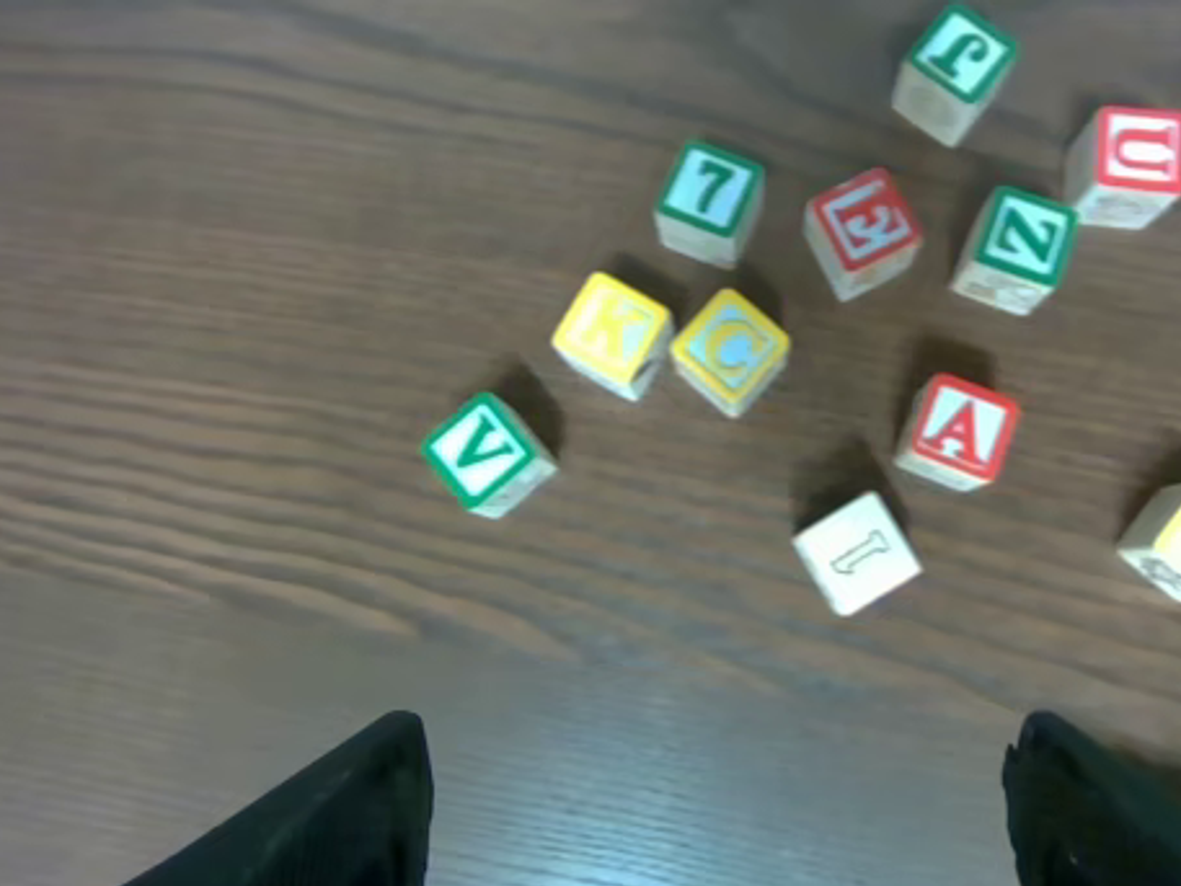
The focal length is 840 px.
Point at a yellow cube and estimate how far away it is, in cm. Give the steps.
Location: (732, 350)
Edges: (694, 321), (769, 385)
Apparent size = sqrt((769 - 694)^2 + (385 - 321)^2) = 99 px
True size: about 3.3 cm
Distance from the camera = focal length * true size / apparent size = 840 * 3.3 / 99 = 28.0 cm
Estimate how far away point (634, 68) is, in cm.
32.7
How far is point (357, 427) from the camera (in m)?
0.311
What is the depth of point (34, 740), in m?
0.299
